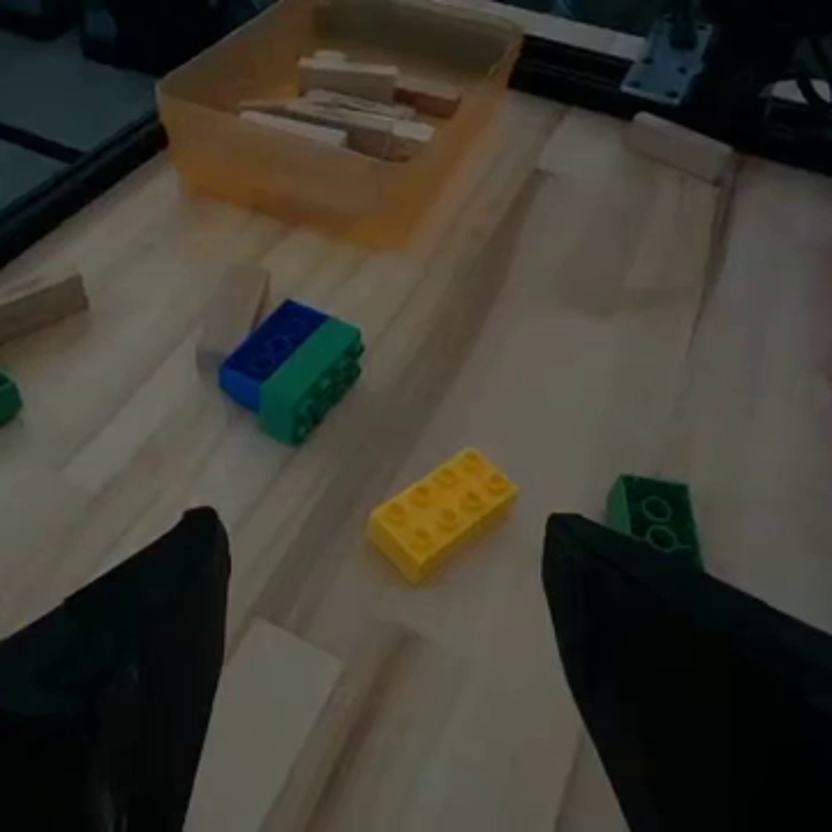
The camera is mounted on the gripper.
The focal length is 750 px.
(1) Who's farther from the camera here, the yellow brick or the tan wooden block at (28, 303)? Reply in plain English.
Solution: The tan wooden block is deeper.
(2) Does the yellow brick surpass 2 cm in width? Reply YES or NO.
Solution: YES
